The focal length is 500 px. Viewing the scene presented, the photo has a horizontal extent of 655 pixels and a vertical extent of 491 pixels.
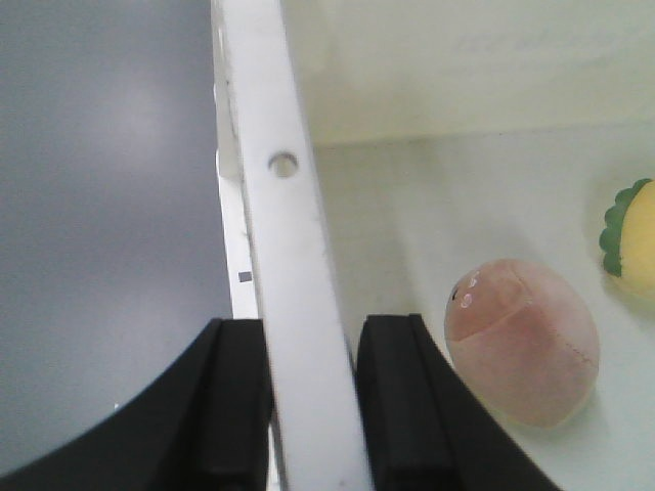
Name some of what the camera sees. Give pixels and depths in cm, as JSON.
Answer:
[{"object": "pink fruit", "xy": [521, 341], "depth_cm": 24.4}]

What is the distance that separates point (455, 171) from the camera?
37.0 centimetres

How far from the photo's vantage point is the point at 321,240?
94 mm

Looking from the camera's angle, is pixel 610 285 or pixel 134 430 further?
pixel 610 285

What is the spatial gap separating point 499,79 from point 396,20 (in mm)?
103

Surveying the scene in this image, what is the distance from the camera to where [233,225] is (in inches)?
15.32

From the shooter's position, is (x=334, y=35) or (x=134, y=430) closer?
(x=134, y=430)

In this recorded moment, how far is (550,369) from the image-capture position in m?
0.246

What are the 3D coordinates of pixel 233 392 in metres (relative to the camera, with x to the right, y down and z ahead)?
(-0.014, 0.029, 0.085)

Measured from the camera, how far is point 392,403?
7.9cm

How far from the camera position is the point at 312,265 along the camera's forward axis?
9.2cm

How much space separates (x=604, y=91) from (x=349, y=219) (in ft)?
0.649

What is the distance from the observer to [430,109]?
0.345m

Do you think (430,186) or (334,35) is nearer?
(334,35)

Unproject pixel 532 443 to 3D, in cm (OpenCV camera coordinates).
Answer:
(12.3, 12.5, 28.8)

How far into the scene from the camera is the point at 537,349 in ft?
0.800

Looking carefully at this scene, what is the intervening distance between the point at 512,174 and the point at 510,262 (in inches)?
4.80

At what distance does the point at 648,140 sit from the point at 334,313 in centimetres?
40.6
